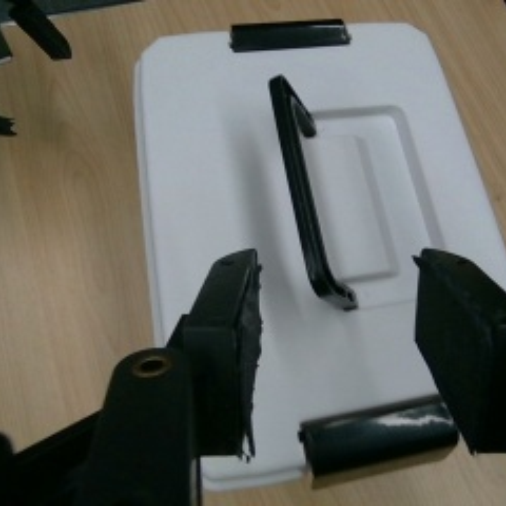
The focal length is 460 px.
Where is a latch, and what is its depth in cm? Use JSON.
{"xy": [376, 433], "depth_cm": 19.1}
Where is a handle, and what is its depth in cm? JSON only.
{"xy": [302, 180], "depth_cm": 19.1}
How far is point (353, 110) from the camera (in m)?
0.251
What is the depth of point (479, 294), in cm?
7.9
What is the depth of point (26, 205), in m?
0.361
